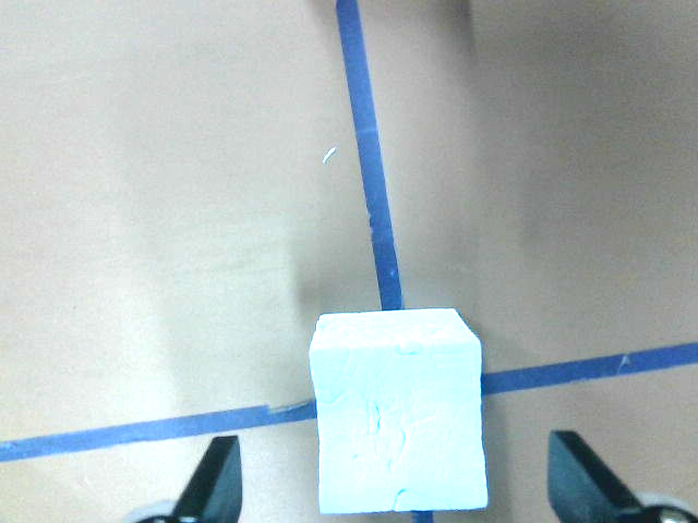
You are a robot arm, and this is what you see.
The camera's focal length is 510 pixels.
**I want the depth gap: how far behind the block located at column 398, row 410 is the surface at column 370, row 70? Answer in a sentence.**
The surface at column 370, row 70 is 4.4 cm farther back.

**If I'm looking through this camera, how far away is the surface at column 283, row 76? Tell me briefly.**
Roughly 21.6 cm.

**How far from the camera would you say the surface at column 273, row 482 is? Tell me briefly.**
Estimated at 23.6 cm.

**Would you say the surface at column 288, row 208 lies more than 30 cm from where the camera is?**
No

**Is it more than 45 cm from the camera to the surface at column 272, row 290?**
No

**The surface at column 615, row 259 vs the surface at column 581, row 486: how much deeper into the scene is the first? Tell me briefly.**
Around 9.7 cm deeper.

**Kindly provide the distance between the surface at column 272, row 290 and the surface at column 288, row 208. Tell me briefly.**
Best guess: 3.7 cm.

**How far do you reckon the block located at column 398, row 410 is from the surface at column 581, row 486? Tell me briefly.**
Looks like 6.3 cm.

